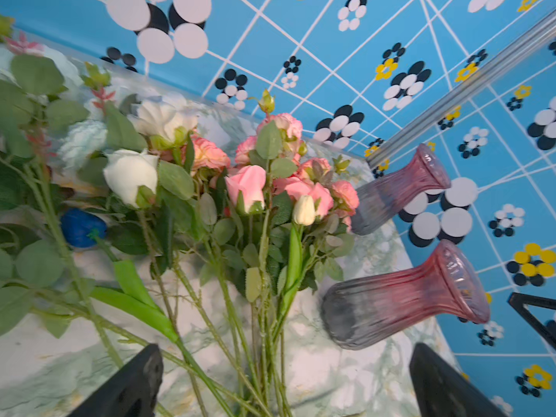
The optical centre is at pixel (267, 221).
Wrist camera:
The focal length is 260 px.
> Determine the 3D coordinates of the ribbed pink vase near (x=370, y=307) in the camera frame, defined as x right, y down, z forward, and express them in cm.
(13.8, 13.9, 39.9)
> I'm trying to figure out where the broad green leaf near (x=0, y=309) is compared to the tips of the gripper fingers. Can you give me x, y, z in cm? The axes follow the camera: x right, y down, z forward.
(-20.5, 1.6, 9.3)
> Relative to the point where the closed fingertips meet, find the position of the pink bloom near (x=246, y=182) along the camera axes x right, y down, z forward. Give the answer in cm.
(-4.4, -8.6, 24.1)
